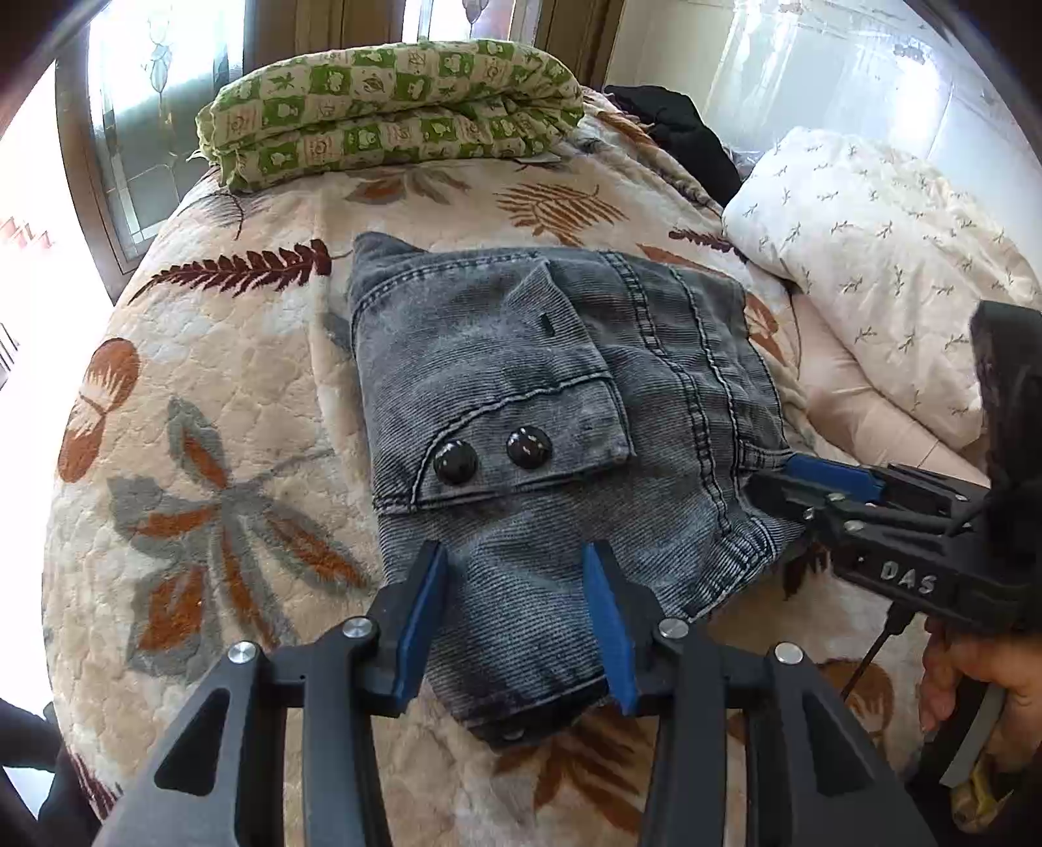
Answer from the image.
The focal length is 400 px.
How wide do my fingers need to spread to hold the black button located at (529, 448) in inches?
It's about 0.5 inches across.
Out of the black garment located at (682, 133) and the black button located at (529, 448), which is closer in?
The nearer one is the black button.
